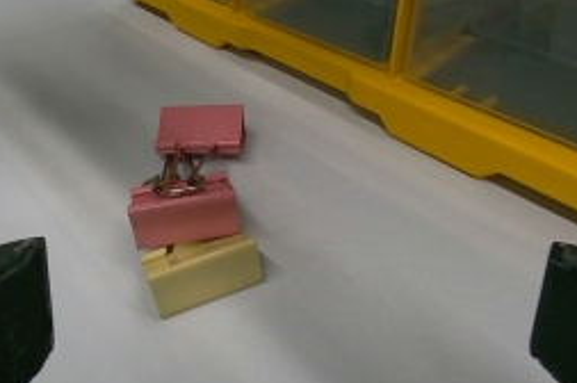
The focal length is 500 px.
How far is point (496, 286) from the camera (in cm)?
18.2
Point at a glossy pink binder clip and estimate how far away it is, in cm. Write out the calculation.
Pixel: (199, 131)
Opposite edges: (158, 131), (242, 131)
Size in pixels = 242 - 158 = 84 px
Physical size ≈ 4.2 cm
Distance from the camera = focal length · physical size / size in pixels = 500 · 4.2 / 84 = 25.0 cm
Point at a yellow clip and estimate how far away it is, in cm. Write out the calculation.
Pixel: (197, 272)
Opposite edges: (152, 286), (256, 251)
Size in pixels = √((256 - 152)² + (286 - 251)²) = 110 px
Physical size ≈ 4.0 cm
Distance from the camera = focal length · physical size / size in pixels = 500 · 4.0 / 110 = 18.2 cm
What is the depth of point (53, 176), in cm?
25.2
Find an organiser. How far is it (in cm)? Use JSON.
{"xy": [527, 53], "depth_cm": 19.2}
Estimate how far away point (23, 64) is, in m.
0.342
